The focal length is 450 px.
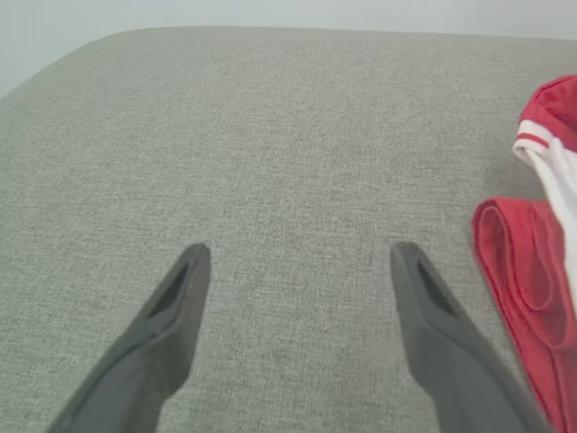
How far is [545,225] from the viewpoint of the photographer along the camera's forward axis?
0.17 metres

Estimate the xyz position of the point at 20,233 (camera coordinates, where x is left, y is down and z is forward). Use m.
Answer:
(0.136, 0.009, 0.230)

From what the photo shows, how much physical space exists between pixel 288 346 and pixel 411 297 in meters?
0.09

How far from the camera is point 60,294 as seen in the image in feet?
0.65

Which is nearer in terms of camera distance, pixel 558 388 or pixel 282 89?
pixel 558 388

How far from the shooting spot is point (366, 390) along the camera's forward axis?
0.522 feet

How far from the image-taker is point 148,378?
0.07 metres

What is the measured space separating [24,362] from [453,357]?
0.563ft

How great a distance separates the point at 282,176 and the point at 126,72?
21.0 cm

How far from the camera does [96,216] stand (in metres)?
0.23

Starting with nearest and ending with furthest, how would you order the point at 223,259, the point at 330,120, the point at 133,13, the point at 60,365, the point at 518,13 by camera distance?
1. the point at 60,365
2. the point at 223,259
3. the point at 330,120
4. the point at 518,13
5. the point at 133,13

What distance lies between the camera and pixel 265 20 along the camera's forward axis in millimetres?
644

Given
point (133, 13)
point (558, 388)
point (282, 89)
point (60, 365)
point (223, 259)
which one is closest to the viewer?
point (558, 388)

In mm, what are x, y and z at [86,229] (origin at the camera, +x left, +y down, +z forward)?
(101, 7, 226)

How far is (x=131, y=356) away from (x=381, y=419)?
0.11 metres

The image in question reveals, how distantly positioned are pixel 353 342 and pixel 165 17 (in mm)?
631

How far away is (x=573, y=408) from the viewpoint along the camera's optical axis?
141mm

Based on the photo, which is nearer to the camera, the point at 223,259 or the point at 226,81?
the point at 223,259

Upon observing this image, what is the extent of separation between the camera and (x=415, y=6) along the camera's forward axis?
0.60 m

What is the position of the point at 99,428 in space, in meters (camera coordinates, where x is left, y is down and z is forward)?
(0.028, 0.031, 0.064)

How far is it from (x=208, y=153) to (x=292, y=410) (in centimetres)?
15.8

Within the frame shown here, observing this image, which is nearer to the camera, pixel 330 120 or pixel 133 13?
pixel 330 120

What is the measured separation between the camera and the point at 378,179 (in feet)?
0.78
